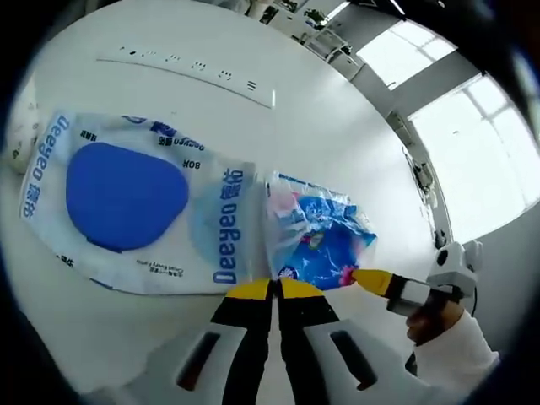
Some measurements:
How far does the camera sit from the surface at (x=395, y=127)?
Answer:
Depth: 60.2 inches.
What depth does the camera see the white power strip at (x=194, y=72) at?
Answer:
Around 6.7 inches.
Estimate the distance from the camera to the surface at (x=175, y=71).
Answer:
I'd estimate 6.1 inches.
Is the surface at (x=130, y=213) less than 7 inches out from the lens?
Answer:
Yes.
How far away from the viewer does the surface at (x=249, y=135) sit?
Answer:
About 7.2 inches from the camera.
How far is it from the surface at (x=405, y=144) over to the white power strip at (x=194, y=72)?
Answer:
My estimate is 92.0 inches.
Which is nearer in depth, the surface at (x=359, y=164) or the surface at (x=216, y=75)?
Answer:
The surface at (x=216, y=75), it seems.
